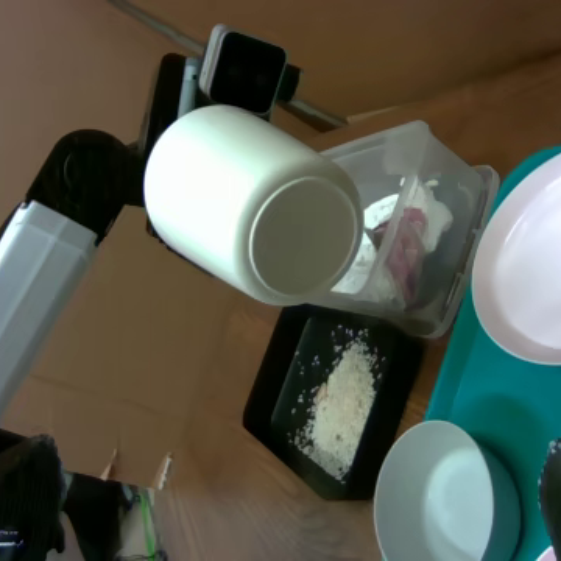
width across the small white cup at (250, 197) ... 2.3 inches
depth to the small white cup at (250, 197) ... 6.7 inches
